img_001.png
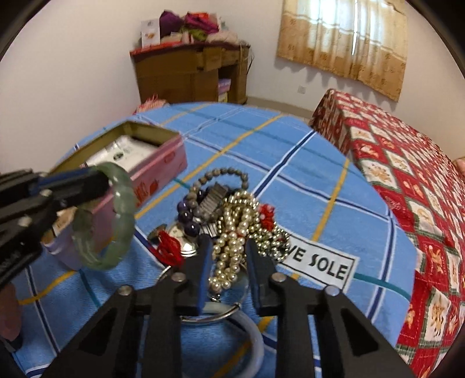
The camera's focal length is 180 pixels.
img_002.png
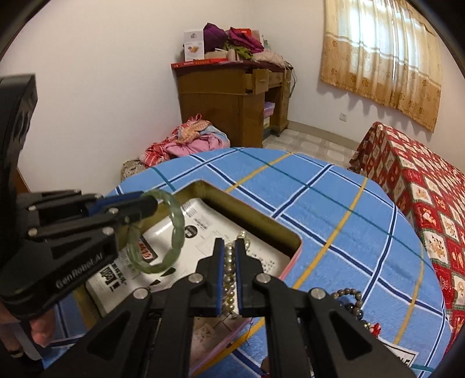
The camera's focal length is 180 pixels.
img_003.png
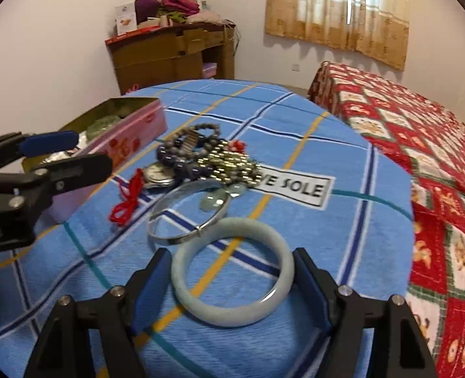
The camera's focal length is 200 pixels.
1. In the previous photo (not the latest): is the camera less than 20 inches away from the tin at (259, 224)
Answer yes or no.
yes
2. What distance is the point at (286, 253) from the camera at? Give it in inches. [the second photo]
Roughly 6.9 inches.
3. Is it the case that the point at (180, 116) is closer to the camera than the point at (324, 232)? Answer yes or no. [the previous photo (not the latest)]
no
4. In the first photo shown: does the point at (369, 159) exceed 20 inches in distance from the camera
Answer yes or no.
no
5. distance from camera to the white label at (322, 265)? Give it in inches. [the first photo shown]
Somewhere near 5.1 inches.
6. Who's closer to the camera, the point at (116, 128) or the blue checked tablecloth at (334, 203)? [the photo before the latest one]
It's the blue checked tablecloth at (334, 203).
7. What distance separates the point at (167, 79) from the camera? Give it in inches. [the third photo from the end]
Roughly 39.5 inches from the viewpoint.
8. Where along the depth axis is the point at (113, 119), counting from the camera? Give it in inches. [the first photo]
It's roughly 41.3 inches from the lens.
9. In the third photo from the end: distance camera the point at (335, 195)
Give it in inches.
Roughly 7.0 inches from the viewpoint.
